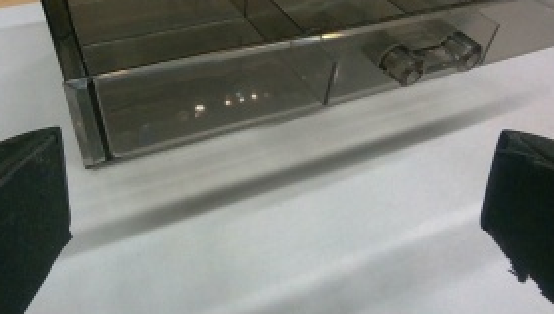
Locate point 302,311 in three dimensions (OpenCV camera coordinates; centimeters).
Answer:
(0.9, 5.8, 16.8)

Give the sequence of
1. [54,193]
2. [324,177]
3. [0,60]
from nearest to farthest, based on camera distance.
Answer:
[54,193]
[324,177]
[0,60]

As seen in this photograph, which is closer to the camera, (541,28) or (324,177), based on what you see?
(541,28)

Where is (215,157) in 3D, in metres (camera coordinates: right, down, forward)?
(-0.032, 0.000, 0.223)

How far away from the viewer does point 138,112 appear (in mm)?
116

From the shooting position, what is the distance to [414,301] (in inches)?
6.93

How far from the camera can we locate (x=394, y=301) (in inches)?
6.89

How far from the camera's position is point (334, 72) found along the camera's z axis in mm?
141

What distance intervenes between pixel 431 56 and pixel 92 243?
152 mm

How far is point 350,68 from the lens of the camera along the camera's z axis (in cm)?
14.3

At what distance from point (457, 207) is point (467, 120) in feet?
0.237

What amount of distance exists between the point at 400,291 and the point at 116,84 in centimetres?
13.5

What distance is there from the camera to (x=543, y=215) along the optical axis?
3.05 inches

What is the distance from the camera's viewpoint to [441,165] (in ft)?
0.760

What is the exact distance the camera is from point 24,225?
67 mm

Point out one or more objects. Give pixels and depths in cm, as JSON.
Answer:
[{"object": "small knob", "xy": [431, 58], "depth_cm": 14.7}]

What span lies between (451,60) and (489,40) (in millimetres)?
30

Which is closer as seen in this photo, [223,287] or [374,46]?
[374,46]
